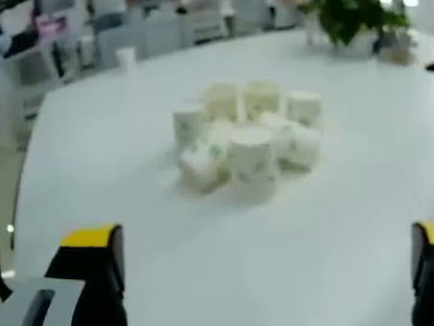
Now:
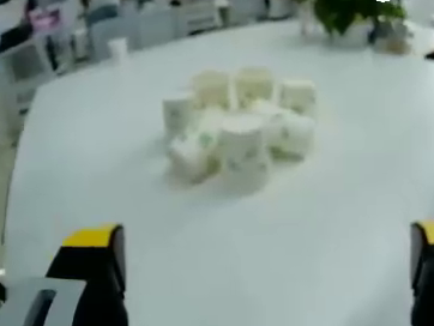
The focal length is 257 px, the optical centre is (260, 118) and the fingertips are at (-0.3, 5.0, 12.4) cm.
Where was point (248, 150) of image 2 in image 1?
[258, 162]
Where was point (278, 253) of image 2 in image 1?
[286, 261]
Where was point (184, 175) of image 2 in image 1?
[194, 185]
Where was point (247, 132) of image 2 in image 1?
[256, 145]
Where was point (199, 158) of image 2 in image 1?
[209, 169]
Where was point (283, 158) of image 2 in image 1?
[291, 169]
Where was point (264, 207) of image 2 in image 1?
[272, 217]
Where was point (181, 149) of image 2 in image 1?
[192, 160]
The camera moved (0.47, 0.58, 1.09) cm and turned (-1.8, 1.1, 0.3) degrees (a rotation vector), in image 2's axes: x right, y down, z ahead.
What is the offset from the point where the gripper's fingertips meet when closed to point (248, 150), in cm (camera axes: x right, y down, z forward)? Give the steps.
In image 1: (258, 162)
Lens distortion: small
Without the rotation = (258, 162) rotated by (1.8, -1.1, -0.3) degrees = (253, 154)
Parallax in x = 253 - 248 = 5 px, too small to triangulate
Depth ≈ 27.7 cm
Right of the camera = (x - centre x) * depth / focal length = (248 - 260) * 27.7 / 257 = -1.3 cm
Down from the camera = (y - centre y) * depth / focal length = (150 - 118) * 27.7 / 257 = 3.4 cm
Offset = (right, down, depth) - fingertips = (-1.3, 3.4, 27.7) - (-0.3, 5.0, 12.4) = (-1.0, -1.6, 15.3) cm
Between the fingers? no
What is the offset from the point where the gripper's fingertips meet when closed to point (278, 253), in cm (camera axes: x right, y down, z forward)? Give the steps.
In image 1: (286, 261)
Lens distortion: too large to triangulate
Depth ≈ 22.8 cm
Right of the camera ≈ 1.8 cm
Down from the camera ≈ 13.3 cm
Offset = (right, down, depth) - fingertips = (1.8, 13.3, 22.8) - (-0.3, 5.0, 12.4) = (2.1, 8.3, 10.4) cm
Between the fingers? no
